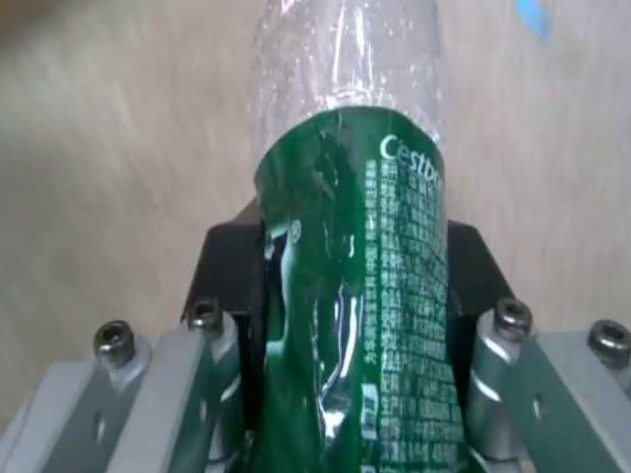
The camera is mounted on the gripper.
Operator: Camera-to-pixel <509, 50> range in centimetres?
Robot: About 34.4 centimeters.
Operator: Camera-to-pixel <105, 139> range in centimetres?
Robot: About 29.4 centimeters.
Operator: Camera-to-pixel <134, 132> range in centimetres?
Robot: About 29.8 centimeters.
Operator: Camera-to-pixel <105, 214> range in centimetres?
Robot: About 27.1 centimeters.
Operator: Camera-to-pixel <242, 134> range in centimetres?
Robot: About 30.3 centimeters.
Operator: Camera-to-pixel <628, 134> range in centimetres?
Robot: About 31.3 centimeters.
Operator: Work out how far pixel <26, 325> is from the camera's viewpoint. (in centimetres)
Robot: Its depth is about 23.9 centimeters.
